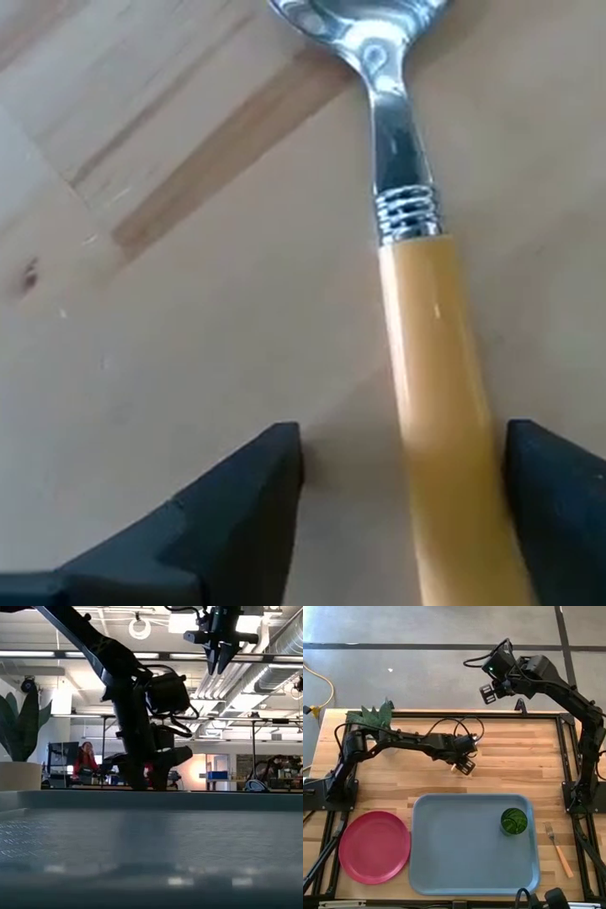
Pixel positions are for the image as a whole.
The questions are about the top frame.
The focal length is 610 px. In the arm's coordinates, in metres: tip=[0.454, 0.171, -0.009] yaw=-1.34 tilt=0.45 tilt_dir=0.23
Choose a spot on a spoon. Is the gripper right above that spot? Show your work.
Spoon: at (418, 284)
Where the gripper would land: (409, 452)
Offset right in the picture ~ 0.001 m
Offset up in the picture ~ 0.027 m
Picture right, in the arm's axes = (cos(yaw), sin(yaw)) = (cos(-1.34), sin(-1.34)) = (0.229, -0.973)
Picture up, in the arm's axes = (-sin(yaw), cos(yaw)) = (0.973, 0.229)
Move = offset right * picture right + offset up * picture up = 0.001 * (0.229, -0.973) + 0.027 * (0.973, 0.229) = (0.026, 0.005) m
Goal = tip + move = (0.454, 0.171) + (0.026, 0.005) = (0.480, 0.176) m
Length of the move = sqrt(0.026**2 + 0.005**2) = 0.026 m
Lined up (within 0.02 m)? 0.026 >= 0.02, so no
